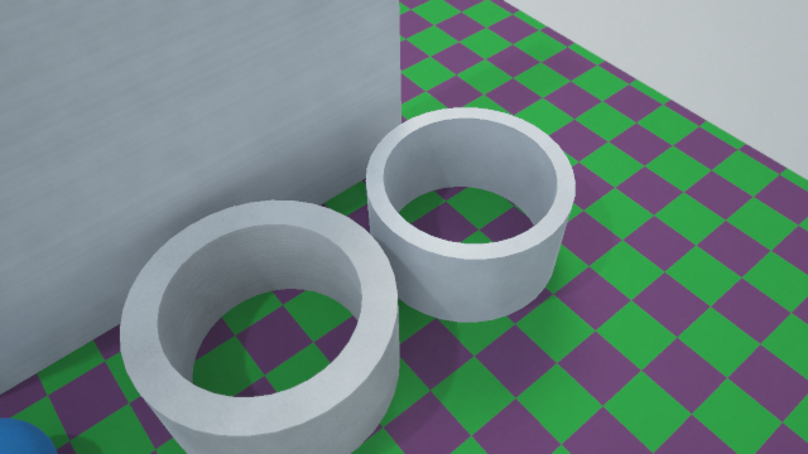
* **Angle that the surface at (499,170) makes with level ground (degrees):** 90
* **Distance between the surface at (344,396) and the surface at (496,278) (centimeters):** 8
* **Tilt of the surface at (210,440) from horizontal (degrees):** 90
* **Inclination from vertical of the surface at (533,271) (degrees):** 0
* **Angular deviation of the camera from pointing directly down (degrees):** 39
